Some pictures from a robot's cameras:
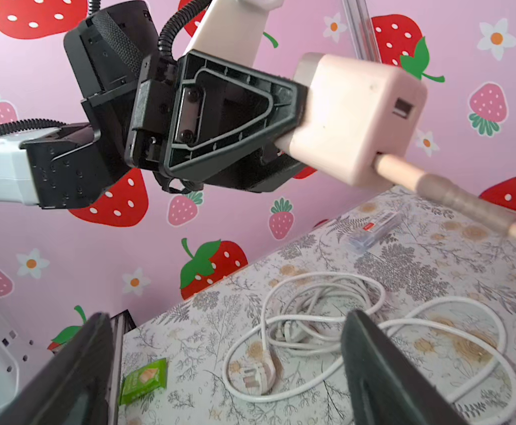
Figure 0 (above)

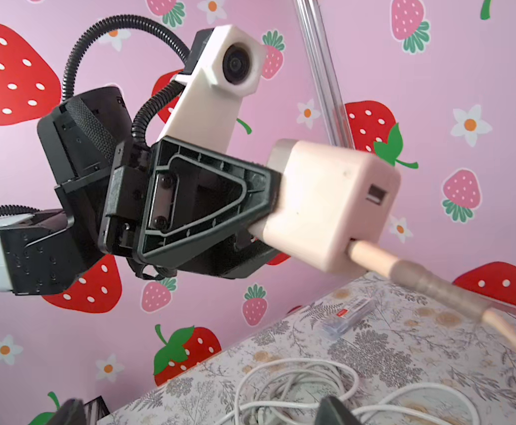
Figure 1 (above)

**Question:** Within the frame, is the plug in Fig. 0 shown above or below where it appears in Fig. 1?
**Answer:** Above

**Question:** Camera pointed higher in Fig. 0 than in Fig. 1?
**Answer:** No

